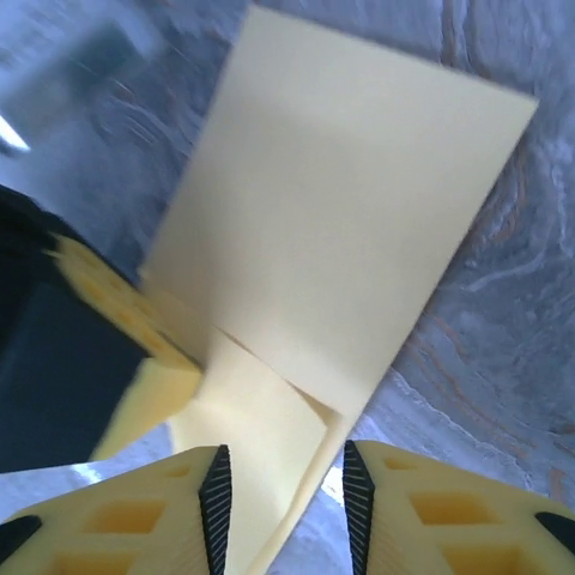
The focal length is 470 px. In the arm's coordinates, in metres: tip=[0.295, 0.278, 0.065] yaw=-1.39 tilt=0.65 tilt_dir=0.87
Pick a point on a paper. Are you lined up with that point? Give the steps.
Paper: pixel (350, 156)
Where the gripper would land if lowered straight down: (360, 413)
Error right in the picture: about 0.000 m
Error up in the picture: about 0.076 m
Picture right, in the arm's axes = (cos(yaw), sin(yaw)) = (cos(-1.39), sin(-1.39)) = (0.180, -0.984)
Picture up, in the arm's axes = (-sin(yaw), cos(yaw)) = (0.984, 0.180)
Move = error right * picture right + error up * picture up = 0.000 * (0.180, -0.984) + 0.076 * (0.984, 0.180) = (0.075, 0.014) m
Goal = tip + move = (0.295, 0.278) + (0.075, 0.014) = (0.370, 0.292) m
Distance to move = sqrt(0.075^2 + 0.014^2) = 0.076 m
Lined up (within 0.02 m)? 0.076 >= 0.02, so no
